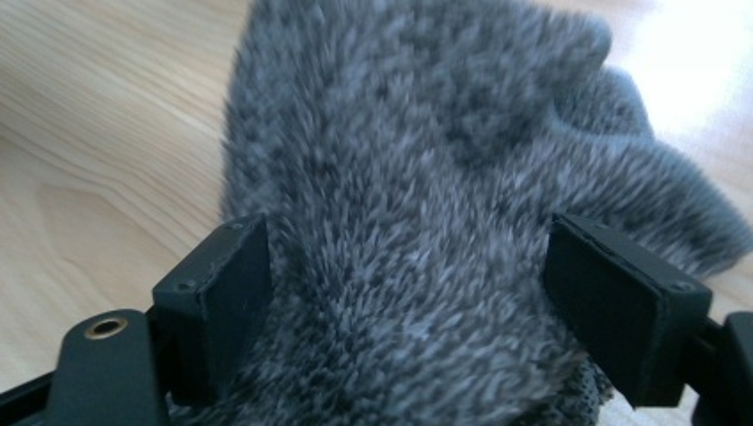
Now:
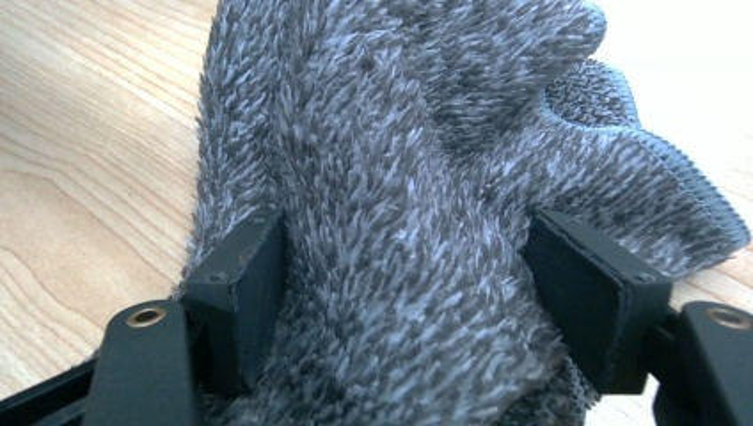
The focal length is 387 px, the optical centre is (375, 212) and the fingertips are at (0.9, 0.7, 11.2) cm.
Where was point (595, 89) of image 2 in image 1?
[604, 95]
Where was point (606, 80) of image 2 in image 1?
[614, 85]
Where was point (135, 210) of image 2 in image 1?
[179, 222]
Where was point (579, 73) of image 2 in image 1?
[588, 80]
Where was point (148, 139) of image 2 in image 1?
[186, 155]
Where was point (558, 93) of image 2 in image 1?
[567, 100]
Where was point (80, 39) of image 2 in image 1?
[120, 62]
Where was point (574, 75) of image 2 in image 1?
[583, 82]
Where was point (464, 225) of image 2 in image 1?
[475, 239]
